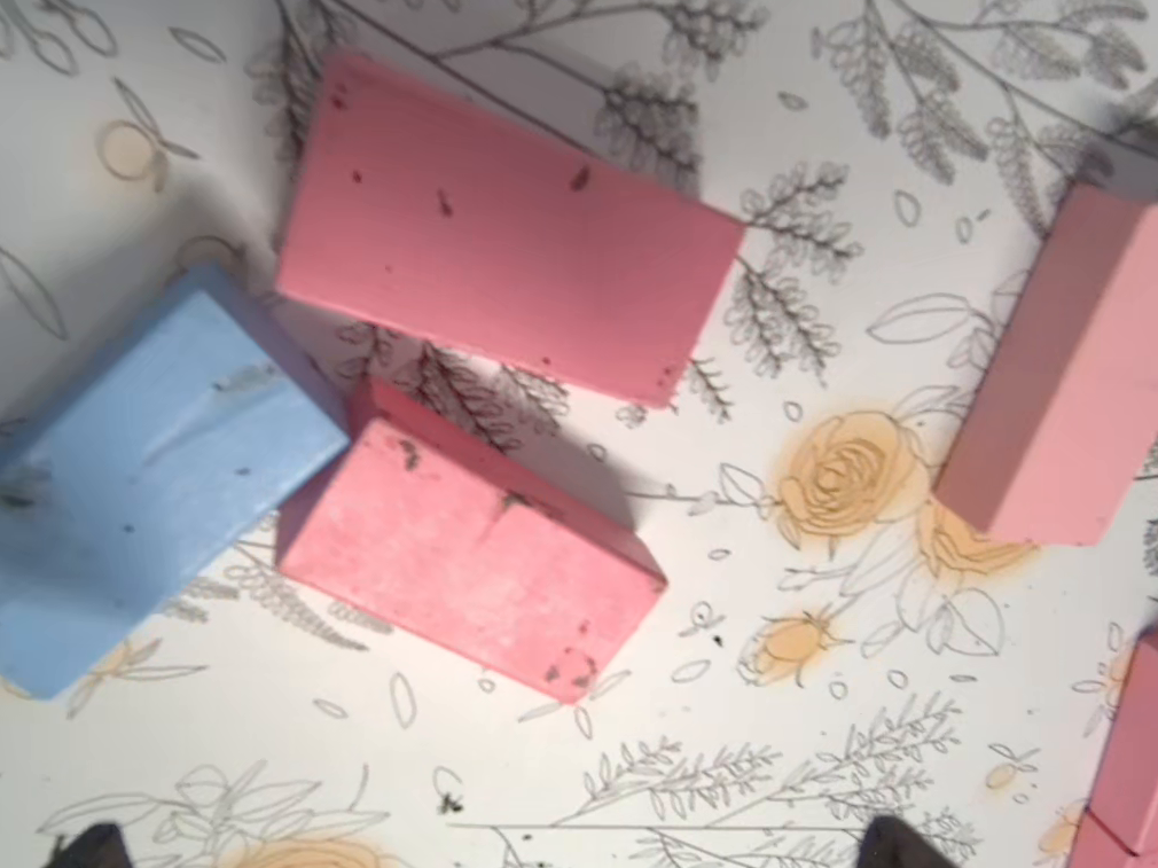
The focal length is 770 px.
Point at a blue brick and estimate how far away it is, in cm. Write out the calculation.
Position in the image: (193, 428)
Edges: (39, 416), (190, 578)
Size in pixels = √((190 - 39)² + (578 - 416)²) = 221 px
Actual size ≈ 2.9 cm
Depth = focal length × actual size / size in pixels = 770 × 2.9 / 221 = 10.1 cm
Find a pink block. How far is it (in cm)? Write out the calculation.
Position in the image: (468, 236)
Edges: (301, 167), (712, 304)
Size in pixels = √((712 - 301)² + (304 - 167)²) = 433 px
Actual size ≈ 6.0 cm
Depth = focal length × actual size / size in pixels = 770 × 6.0 / 433 = 10.7 cm
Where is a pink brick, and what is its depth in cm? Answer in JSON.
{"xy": [430, 532], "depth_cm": 12.0}
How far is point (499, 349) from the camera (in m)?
0.109
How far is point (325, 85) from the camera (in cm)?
9.0
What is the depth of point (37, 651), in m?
0.112
